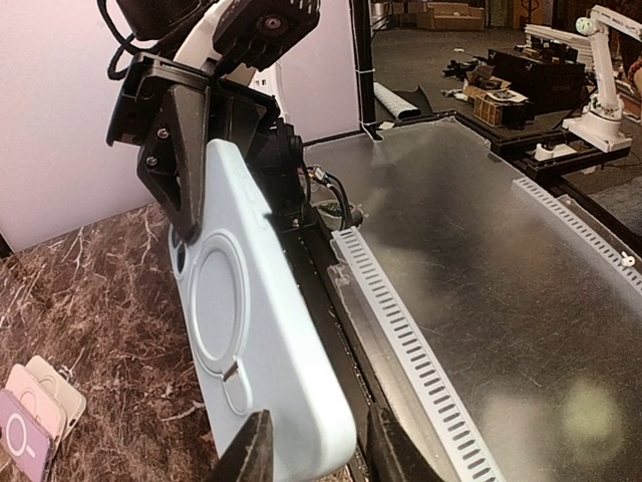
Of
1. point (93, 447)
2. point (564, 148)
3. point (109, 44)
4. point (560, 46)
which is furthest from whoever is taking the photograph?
point (560, 46)

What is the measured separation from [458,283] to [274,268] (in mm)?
368

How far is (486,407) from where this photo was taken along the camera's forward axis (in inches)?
11.28

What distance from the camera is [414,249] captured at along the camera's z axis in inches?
18.62

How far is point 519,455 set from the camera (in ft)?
0.788

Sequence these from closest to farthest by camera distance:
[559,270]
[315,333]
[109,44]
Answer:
[315,333]
[559,270]
[109,44]

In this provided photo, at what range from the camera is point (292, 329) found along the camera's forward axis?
0.094 metres

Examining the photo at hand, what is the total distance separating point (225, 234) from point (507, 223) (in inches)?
19.52

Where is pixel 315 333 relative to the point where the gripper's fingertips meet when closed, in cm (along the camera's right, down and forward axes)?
(-0.2, -2.8, 0.3)

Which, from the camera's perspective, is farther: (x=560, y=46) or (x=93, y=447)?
(x=560, y=46)

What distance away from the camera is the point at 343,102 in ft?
2.446

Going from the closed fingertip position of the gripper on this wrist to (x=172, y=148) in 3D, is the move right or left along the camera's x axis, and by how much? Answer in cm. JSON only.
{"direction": "left", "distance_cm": 8.1}

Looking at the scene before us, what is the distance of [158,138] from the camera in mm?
171

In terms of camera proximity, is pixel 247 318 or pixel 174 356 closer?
pixel 247 318

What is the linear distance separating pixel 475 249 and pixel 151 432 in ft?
1.558

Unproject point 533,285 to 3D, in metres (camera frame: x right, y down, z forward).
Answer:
(0.290, 0.057, 0.388)

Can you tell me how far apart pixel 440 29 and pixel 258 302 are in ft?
21.861

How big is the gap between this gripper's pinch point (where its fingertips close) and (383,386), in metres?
0.261

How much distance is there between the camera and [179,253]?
0.548 feet

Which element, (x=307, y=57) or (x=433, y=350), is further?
(x=307, y=57)

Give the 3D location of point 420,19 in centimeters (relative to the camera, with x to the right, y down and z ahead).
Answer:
(194.1, -400.1, 509.7)

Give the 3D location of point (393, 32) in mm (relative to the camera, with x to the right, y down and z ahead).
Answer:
(1445, -3741, 5260)

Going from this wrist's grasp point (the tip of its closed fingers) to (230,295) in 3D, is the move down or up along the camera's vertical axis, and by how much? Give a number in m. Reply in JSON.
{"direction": "up", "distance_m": 0.035}

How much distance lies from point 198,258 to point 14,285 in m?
0.693

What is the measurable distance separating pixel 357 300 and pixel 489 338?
165mm

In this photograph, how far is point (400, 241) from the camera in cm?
48.8

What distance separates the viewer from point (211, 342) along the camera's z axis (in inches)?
5.16
